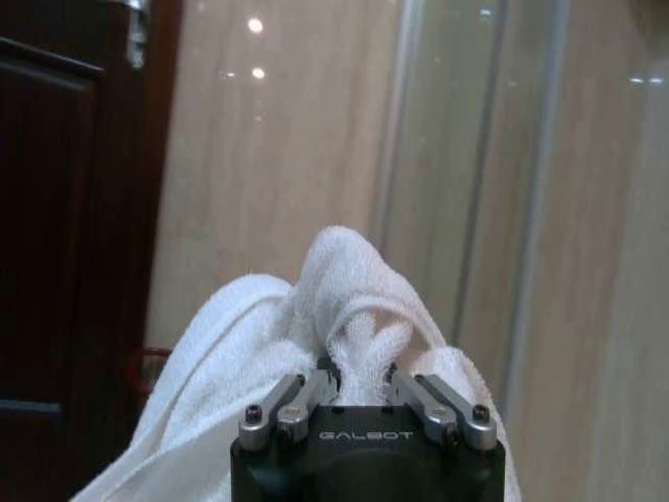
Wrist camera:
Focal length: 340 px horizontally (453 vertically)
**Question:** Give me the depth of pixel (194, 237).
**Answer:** About 0.835 m

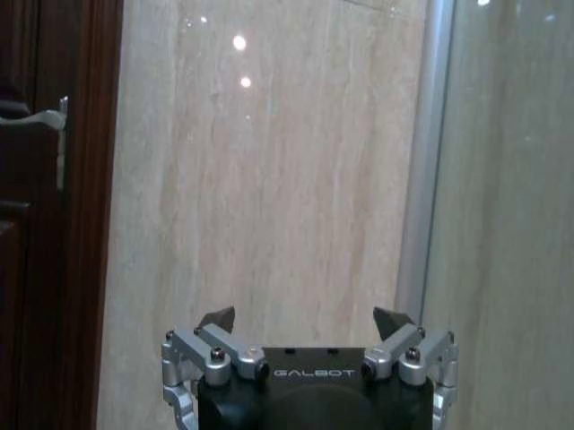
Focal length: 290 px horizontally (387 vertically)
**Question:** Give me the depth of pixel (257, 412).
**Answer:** About 0.113 m

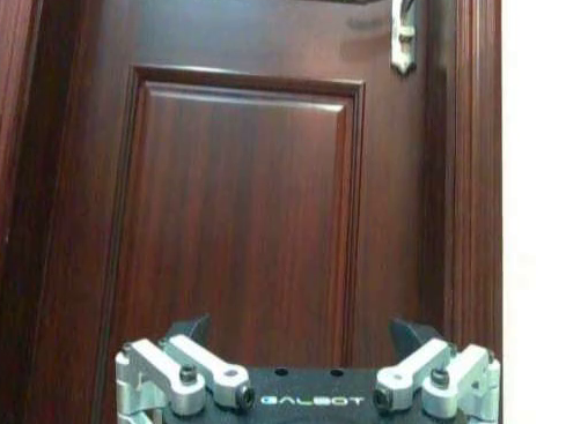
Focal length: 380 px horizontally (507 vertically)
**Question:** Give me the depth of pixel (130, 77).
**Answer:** About 0.727 m

